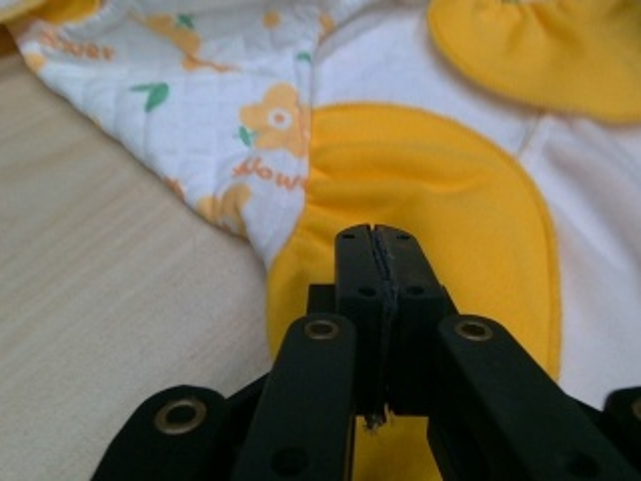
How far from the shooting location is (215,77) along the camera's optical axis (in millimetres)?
158

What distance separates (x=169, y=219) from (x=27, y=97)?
3.18 inches

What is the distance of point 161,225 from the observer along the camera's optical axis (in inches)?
5.40

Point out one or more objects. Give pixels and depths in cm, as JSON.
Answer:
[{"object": "yellow panel", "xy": [431, 181], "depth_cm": 12.6}]

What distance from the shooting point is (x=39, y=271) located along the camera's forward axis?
5.05 inches

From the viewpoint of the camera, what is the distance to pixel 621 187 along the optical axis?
14.8cm

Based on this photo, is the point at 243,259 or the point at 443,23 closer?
the point at 243,259

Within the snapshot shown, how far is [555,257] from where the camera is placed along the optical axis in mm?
125

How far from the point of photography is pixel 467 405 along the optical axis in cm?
6.0

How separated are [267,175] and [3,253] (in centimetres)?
8.1

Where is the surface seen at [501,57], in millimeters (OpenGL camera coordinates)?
(71, 72, -168)

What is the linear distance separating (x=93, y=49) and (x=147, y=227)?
0.082m

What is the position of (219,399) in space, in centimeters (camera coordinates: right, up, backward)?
(-1.4, -2.3, -6.2)

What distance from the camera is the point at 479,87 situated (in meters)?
0.166

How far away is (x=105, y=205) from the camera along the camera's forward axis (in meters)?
0.140

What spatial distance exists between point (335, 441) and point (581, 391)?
0.298ft

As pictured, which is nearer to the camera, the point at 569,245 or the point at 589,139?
the point at 569,245

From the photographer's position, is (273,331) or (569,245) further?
(569,245)
